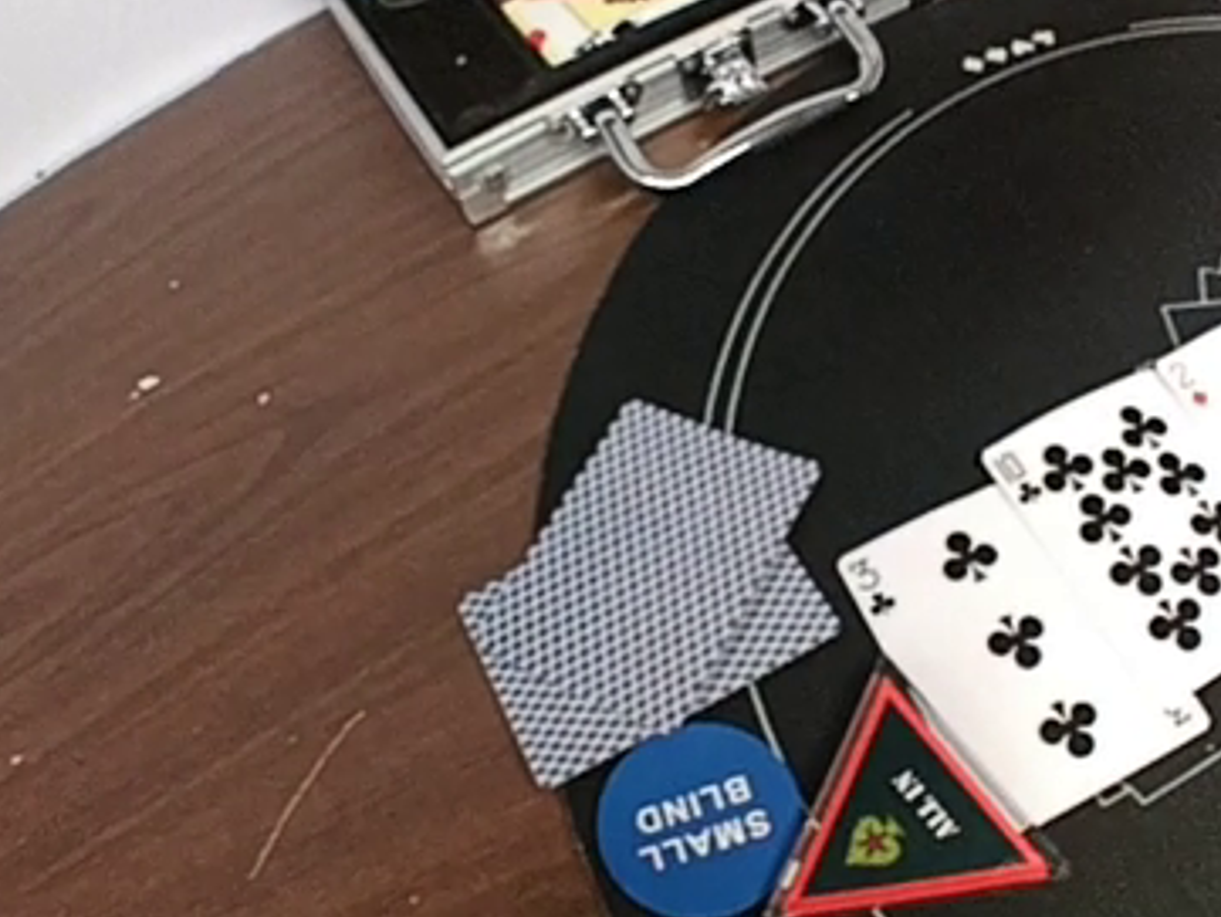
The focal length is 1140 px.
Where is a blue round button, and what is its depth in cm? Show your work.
Position in the image: (698, 813)
Edge pixels: (654, 912), (738, 731)
Span in pixels = √((738 - 654)² + (912 - 731)²) = 200 px
Real span ≈ 4.8 cm
Depth = focal length · real span / span in pixels = 1140 · 4.8 / 200 = 27.4 cm
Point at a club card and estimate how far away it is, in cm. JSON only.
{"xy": [962, 600], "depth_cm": 28.0}
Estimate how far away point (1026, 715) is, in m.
0.26
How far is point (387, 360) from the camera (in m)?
0.36
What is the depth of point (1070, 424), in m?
0.30
